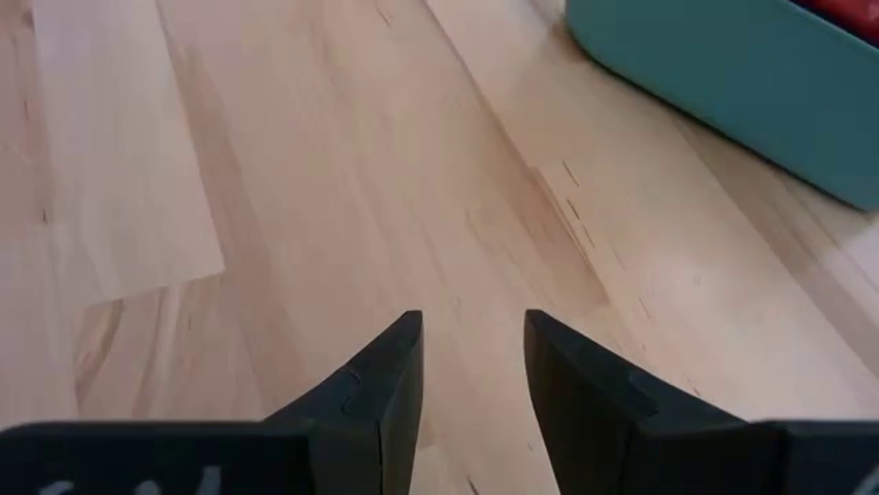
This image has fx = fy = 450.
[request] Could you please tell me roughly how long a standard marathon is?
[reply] A standard marathon is about 42.2 kilometres long.
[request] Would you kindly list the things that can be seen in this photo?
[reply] There is a black two-fingered gripper, a teal container with something red in it, and a light wooden surface.
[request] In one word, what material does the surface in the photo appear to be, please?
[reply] Wood
[request] To aim at the basket @ (x=742, y=69), where should the TCP go, across and up or down, in centimetres?
[reply] right: 16 cm, up: 6 cm
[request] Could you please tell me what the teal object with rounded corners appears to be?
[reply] It appears to be a container, such as a bin or tray, only partly in view.
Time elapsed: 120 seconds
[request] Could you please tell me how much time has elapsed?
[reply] 120 seconds
